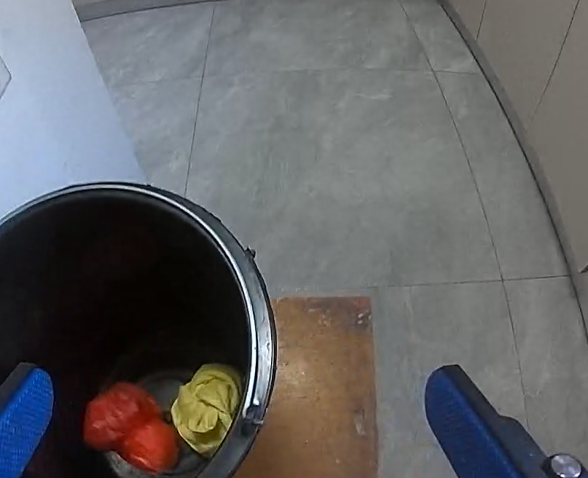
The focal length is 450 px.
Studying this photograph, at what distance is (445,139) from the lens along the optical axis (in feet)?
3.970

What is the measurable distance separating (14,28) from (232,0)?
4.630ft

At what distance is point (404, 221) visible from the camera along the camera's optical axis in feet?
3.507

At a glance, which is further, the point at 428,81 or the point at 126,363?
the point at 428,81

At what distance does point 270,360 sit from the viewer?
0.226 metres

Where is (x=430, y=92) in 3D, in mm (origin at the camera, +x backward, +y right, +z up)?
(-1314, 438, 457)

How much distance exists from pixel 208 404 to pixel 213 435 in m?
0.030

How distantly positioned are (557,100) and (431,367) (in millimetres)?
702

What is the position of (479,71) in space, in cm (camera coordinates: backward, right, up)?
(-137.7, 65.6, 57.1)

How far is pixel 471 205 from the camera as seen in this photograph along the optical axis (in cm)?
109.2

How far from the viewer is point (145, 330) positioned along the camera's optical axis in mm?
432

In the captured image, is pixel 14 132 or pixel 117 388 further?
pixel 14 132

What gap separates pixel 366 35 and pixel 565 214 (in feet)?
3.060

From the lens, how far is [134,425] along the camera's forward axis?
1.260ft

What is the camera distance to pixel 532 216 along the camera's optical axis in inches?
42.14

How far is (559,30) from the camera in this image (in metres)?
0.844

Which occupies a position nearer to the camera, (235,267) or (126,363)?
(235,267)

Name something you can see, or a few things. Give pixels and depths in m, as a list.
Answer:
- cloth (206, 403): 0.389 m
- bag (127, 424): 0.382 m
- brown board (328, 394): 0.442 m
